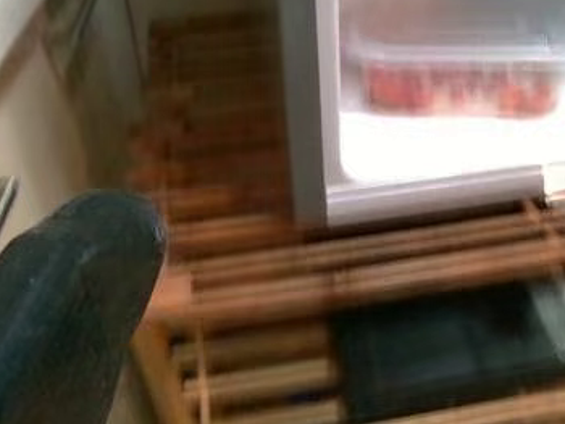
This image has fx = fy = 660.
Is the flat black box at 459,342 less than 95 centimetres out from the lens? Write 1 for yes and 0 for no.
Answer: 1
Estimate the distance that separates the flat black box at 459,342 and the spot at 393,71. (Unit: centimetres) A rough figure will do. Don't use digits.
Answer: Twenty-three centimetres.
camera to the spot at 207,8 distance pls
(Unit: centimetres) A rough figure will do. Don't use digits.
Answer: Eighty centimetres.
